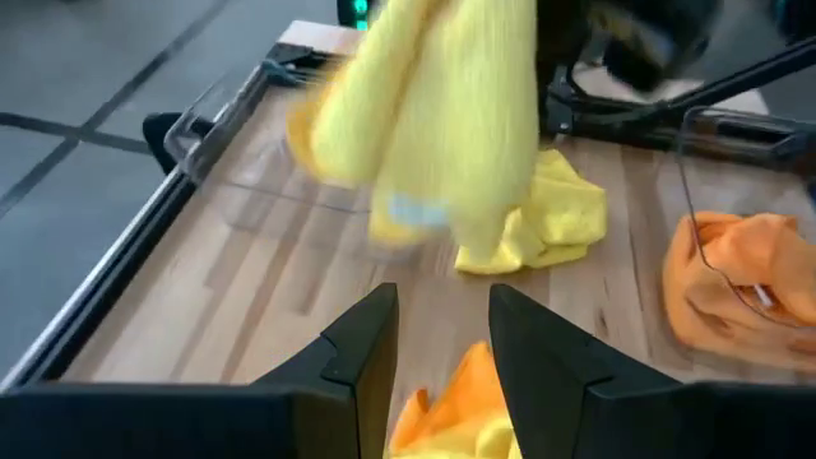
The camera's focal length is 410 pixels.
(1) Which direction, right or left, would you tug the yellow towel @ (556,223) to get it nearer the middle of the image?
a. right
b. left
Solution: b.
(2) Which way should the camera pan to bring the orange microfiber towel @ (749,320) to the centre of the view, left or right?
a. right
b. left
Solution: a.
